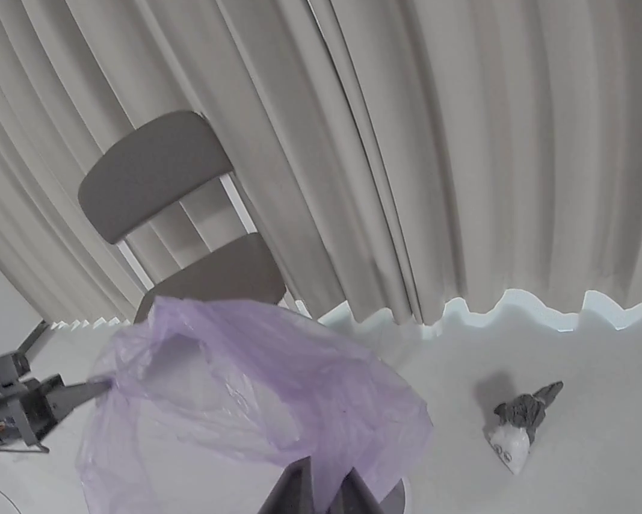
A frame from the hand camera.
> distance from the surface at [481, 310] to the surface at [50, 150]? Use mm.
Roughly 1682 mm.
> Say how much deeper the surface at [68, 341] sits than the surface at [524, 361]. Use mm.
Roughly 1233 mm.
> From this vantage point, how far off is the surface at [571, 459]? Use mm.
Roughly 450 mm.
